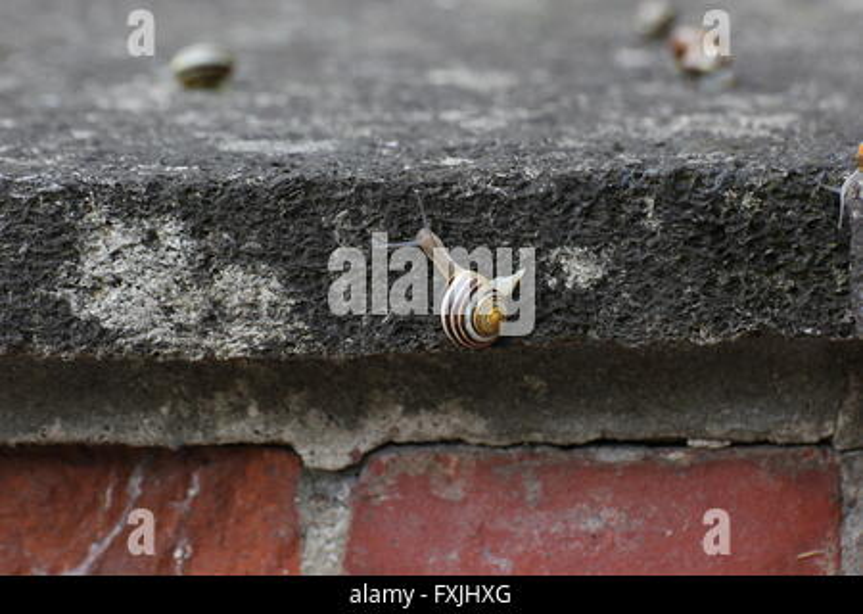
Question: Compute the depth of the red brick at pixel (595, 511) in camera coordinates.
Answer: 36.2 cm

